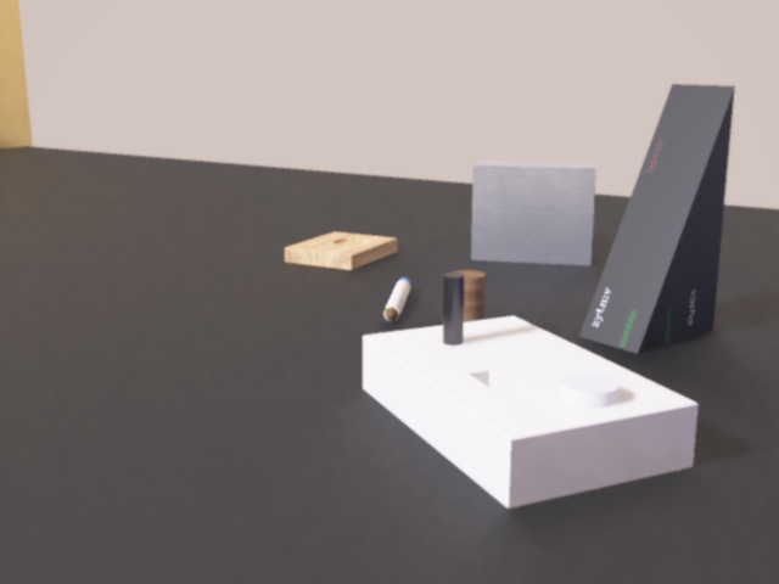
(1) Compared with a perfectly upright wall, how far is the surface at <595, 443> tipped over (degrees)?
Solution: 0°.
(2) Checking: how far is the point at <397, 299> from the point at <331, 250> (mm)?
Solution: 153 mm.
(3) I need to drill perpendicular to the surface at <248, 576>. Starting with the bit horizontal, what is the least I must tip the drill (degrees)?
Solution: 90°.
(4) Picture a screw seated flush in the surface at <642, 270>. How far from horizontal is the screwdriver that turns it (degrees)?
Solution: 27°.
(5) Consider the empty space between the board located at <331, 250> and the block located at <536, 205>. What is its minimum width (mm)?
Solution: 65 mm.
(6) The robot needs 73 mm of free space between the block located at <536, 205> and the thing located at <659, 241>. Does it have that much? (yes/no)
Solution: Yes.
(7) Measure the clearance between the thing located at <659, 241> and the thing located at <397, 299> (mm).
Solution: 110 mm.
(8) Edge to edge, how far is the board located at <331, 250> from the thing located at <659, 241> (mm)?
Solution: 224 mm.
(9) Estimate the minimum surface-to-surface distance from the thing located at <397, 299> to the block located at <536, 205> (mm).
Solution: 113 mm.
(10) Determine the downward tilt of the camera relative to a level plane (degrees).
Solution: 15°.
